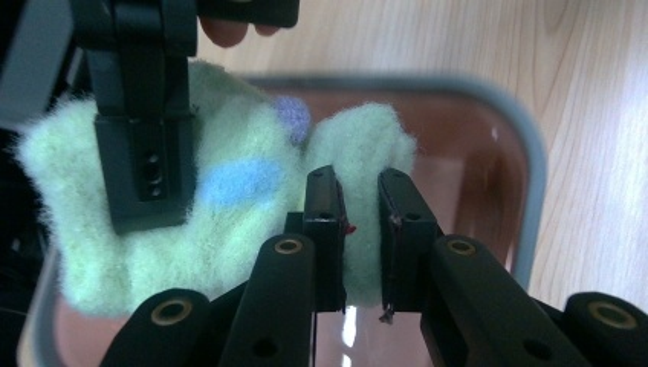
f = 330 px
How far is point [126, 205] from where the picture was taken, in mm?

Around 97 millimetres.

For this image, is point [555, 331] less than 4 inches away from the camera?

Yes.

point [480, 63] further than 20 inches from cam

No.

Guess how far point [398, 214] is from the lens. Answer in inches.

3.1 inches from the camera.

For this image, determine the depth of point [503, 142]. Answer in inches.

Its depth is about 5.2 inches.

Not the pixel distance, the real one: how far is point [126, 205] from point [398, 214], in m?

0.078 metres

